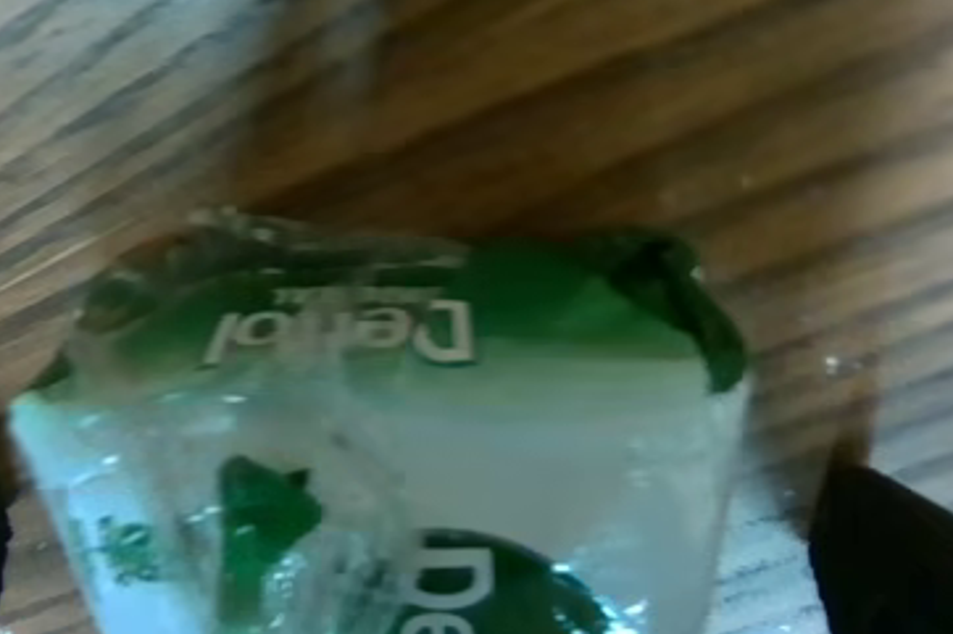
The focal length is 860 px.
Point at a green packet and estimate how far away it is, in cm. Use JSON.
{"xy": [380, 438], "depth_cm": 6.0}
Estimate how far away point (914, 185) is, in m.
0.079
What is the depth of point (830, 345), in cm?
8.8
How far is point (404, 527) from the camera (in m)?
0.062
